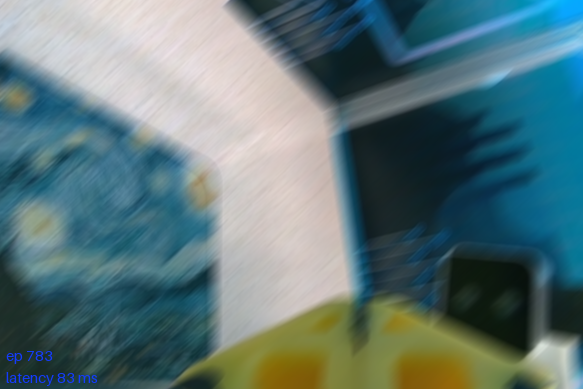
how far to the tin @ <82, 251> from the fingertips My estimate: 6.4 in.
